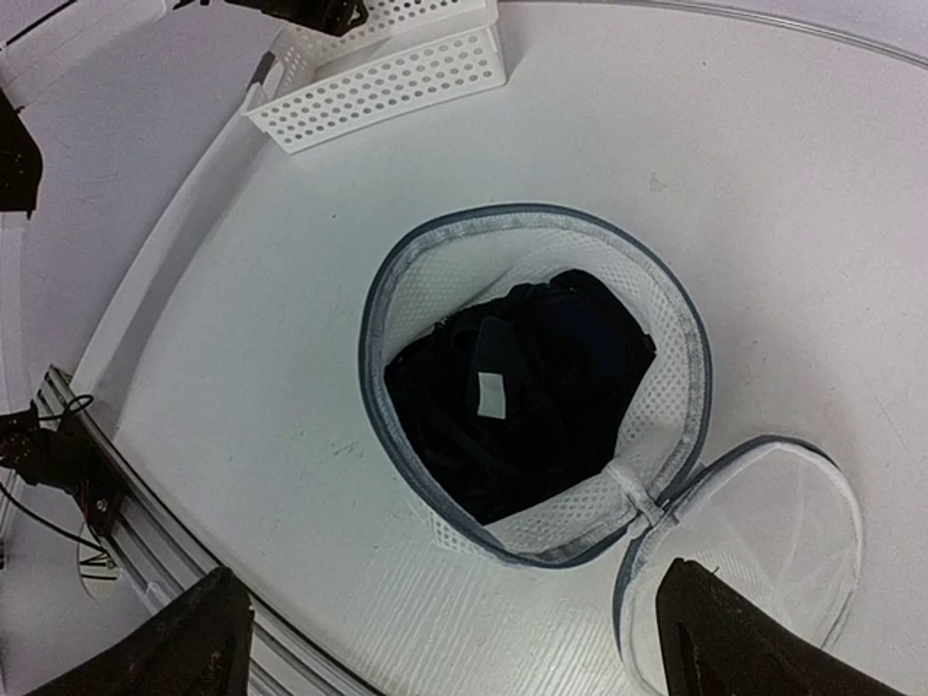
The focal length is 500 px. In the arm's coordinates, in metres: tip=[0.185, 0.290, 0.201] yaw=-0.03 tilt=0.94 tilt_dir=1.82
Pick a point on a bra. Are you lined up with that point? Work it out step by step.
Bra: pixel (544, 393)
Spot straight below the gripper: (580, 570)
Error right in the image: about -0.004 m
Error up in the image: about 0.093 m
Image right, in the arm's axes = (cos(yaw), sin(yaw)) = (cos(-0.03), sin(-0.03)) = (1.000, -0.030)
Image up, in the arm's axes = (-sin(yaw), cos(yaw)) = (0.030, 1.000)
Move = error right * image right + error up * image up = -0.004 * (1.000, -0.030) + 0.093 * (0.030, 1.000) = (-0.001, 0.093) m
Goal = tip + move = (0.185, 0.290) + (-0.001, 0.093) = (0.184, 0.383) m
Distance to move = sqrt((-0.001)^2 + 0.093^2) = 0.093 m
Lined up (within 0.02 m)? 0.093 >= 0.02, so no
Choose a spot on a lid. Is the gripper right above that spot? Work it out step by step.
Lid: pixel (754, 538)
Spot straight below the gripper: (580, 570)
Error right in the image: about 0.095 m
Error up in the image: about 0.007 m
Image right, in the arm's axes = (cos(yaw), sin(yaw)) = (cos(-0.03), sin(-0.03)) = (1.000, -0.030)
Image up, in the arm's axes = (-sin(yaw), cos(yaw)) = (0.030, 1.000)
Move = error right * image right + error up * image up = 0.095 * (1.000, -0.030) + 0.007 * (0.030, 1.000) = (0.095, 0.004) m
Goal = tip + move = (0.185, 0.290) + (0.095, 0.004) = (0.280, 0.294) m
Distance to move = sqrt(0.095^2 + 0.004^2) = 0.095 m
Lined up (within 0.02 m)? 0.095 >= 0.02, so no
